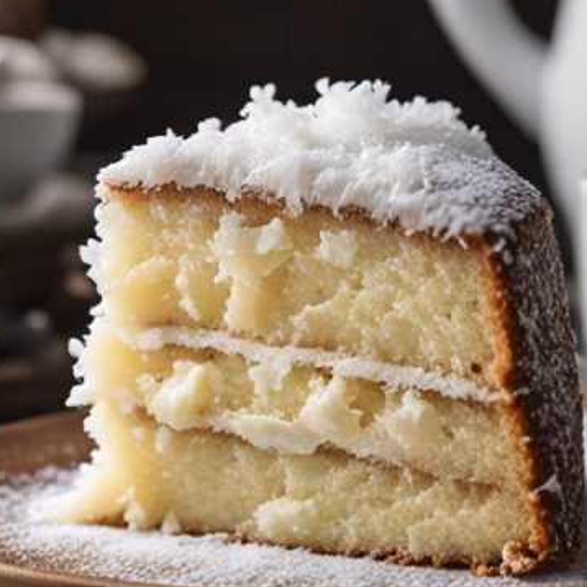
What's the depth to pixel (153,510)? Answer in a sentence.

The depth is 74.0 cm.

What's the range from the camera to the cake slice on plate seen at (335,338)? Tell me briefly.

Maybe 73.2 cm.

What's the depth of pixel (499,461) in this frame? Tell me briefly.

71.4 cm from the camera.

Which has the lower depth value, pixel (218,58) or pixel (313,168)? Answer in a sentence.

Pixel (313,168) is closest.

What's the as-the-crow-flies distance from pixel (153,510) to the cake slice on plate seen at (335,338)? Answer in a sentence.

My estimate is 5.3 cm.

